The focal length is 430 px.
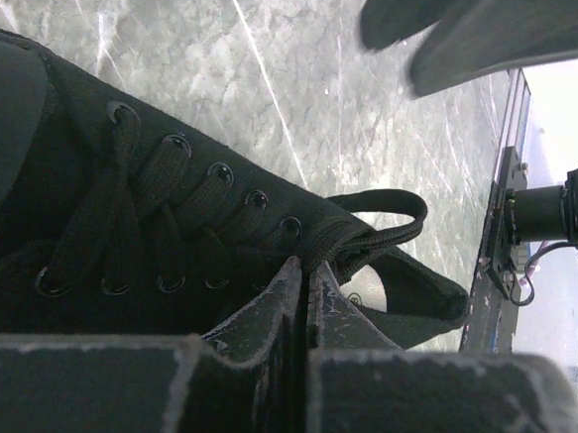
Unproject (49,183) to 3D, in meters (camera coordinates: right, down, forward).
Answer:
(-0.058, -0.008, 0.110)

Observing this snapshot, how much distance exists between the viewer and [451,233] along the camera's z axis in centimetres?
38.0

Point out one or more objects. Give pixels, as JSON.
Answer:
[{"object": "flat woven lace", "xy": [374, 236]}]

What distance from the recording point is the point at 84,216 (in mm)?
111

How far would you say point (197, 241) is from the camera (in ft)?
0.436

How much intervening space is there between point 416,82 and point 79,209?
9.2 centimetres

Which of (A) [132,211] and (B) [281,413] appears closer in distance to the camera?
(B) [281,413]

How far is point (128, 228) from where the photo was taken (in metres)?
0.119

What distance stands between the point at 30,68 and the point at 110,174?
3.2 centimetres

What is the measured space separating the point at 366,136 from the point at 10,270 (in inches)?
9.21

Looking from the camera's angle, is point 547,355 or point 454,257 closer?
point 454,257

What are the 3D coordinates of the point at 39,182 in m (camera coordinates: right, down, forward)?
(-0.060, -0.008, 0.108)

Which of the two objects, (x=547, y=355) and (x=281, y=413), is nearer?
(x=281, y=413)

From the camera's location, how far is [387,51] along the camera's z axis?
1.082ft

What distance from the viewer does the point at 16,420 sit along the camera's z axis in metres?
0.032

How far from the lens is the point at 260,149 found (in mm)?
221

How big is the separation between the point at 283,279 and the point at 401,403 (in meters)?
0.090

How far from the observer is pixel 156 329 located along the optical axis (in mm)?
134
